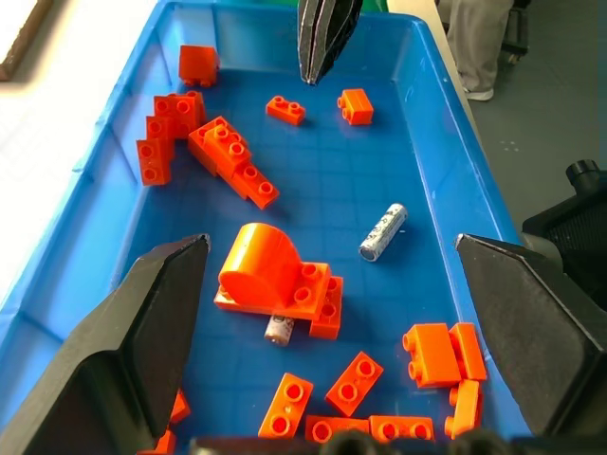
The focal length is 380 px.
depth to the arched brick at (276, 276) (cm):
17.7
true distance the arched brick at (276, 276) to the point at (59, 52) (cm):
33.8
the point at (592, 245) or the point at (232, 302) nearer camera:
point at (232, 302)
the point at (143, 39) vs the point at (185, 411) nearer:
point at (185, 411)
